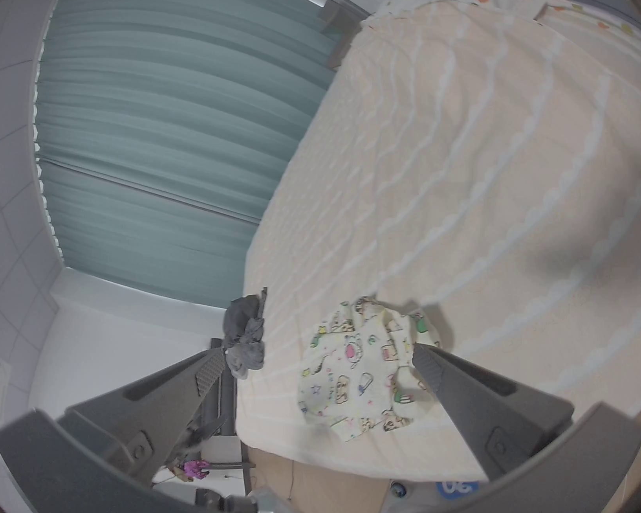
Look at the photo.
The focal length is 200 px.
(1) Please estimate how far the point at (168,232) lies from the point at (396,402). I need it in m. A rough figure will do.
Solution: 2.17m
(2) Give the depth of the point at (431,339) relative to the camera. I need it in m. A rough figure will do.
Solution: 0.21m
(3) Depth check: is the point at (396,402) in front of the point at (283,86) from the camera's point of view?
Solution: yes
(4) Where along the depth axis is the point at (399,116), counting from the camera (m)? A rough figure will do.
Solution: 0.38m
